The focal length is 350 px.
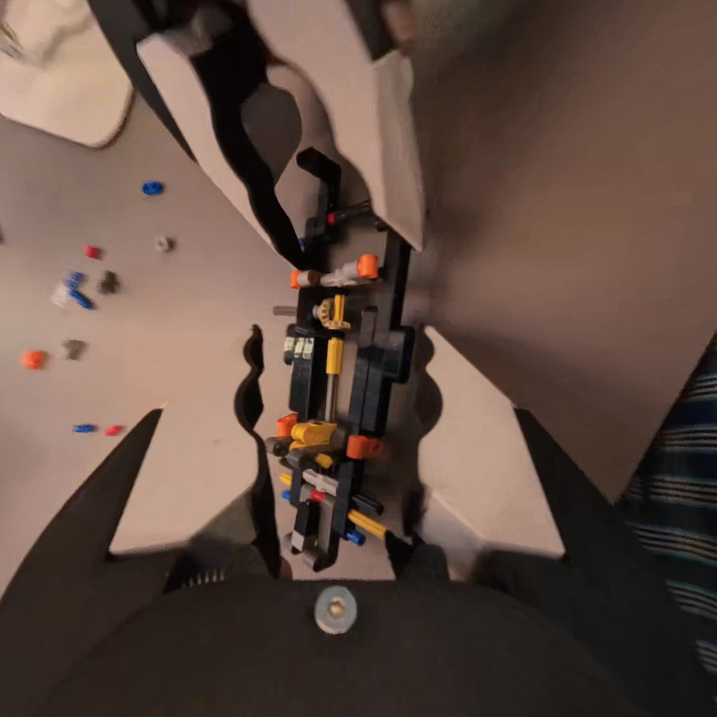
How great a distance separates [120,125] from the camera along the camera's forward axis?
24.0cm

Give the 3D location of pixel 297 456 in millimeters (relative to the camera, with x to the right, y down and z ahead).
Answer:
(-26, 40, 141)

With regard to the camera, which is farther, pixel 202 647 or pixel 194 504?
pixel 194 504

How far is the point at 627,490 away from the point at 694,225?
0.109 metres

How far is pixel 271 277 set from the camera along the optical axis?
0.202 m

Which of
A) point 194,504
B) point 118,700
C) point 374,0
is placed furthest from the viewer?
point 374,0

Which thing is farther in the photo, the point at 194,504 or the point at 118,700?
the point at 194,504

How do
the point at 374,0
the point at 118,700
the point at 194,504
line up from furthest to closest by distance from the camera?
the point at 374,0
the point at 194,504
the point at 118,700

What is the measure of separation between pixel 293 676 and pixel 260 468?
3.7 centimetres

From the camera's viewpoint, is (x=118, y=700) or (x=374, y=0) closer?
(x=118, y=700)

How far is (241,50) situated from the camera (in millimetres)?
137

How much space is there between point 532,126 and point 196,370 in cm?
21.7

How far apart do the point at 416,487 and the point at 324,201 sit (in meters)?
0.152

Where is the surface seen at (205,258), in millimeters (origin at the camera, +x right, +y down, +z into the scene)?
(-97, -62, 217)

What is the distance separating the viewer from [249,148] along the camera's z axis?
14.9 cm

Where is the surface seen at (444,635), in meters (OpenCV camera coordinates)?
(0.011, 0.037, 0.047)

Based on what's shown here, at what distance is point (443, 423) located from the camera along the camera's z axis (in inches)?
3.41

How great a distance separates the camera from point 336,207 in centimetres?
18.2

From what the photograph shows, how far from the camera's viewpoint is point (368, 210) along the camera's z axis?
16.1 cm

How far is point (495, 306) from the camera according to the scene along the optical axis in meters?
0.165

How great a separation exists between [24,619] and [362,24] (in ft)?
0.460

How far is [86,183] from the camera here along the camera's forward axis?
252mm

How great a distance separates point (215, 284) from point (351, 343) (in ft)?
0.323
